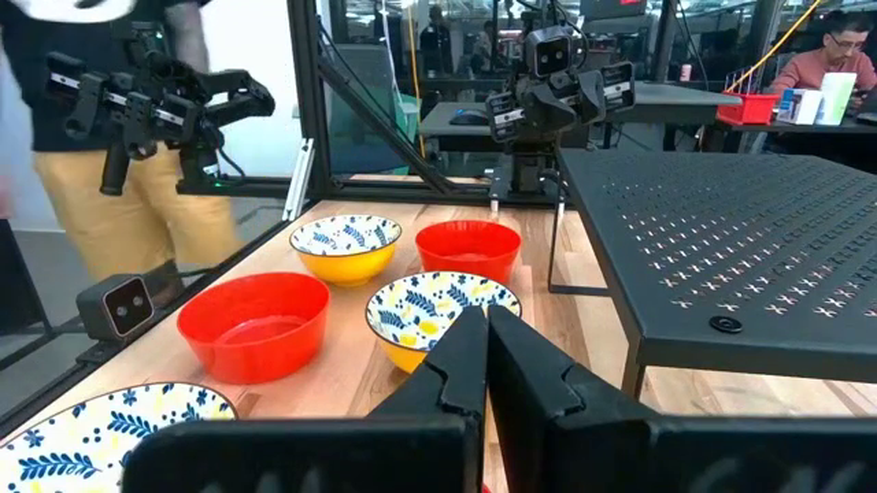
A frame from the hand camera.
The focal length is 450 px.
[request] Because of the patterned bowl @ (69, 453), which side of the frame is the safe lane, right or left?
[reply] right
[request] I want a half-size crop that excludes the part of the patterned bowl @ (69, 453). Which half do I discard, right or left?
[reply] left
